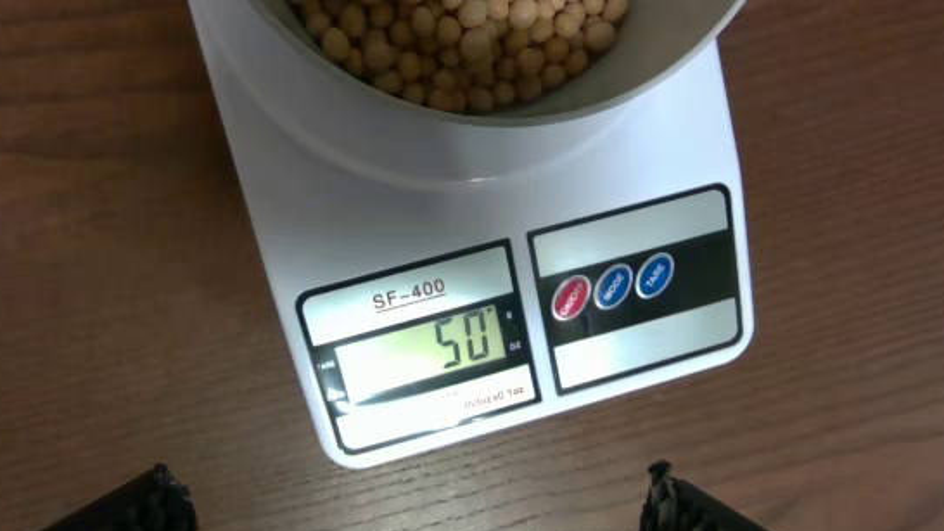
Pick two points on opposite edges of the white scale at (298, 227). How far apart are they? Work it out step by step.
Actual span ~ 15.5 cm
Edges: (257, 235), (746, 216)
Span in the image = sqrt((746 - 257)**2 + (235 - 216)**2) = 489 px
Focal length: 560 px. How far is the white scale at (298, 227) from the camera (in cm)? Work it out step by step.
Distance from the camera = focal length * actual span / span in the image = 560 * 15.5 / 489 = 17.8 cm
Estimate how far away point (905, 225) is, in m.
0.21
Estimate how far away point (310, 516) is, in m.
0.20
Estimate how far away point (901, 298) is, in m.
0.21
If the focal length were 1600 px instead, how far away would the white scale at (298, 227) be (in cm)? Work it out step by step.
Distance from the camera = focal length * actual span / span in the image = 1600 * 15.5 / 489 = 50.7 cm
